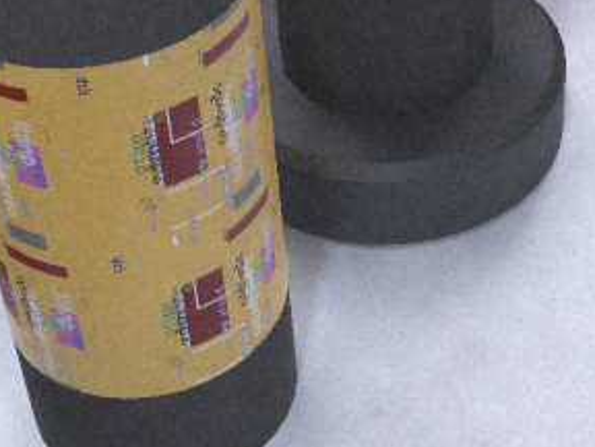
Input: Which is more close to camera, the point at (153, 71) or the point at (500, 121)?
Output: point at (153, 71)
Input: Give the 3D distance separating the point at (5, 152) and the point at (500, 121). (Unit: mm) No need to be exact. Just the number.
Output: 181
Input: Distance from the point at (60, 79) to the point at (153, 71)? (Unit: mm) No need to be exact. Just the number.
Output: 20
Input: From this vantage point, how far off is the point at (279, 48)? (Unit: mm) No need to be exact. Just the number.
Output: 547
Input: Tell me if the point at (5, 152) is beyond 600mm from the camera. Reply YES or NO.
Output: NO
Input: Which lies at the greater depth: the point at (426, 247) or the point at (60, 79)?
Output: point at (426, 247)
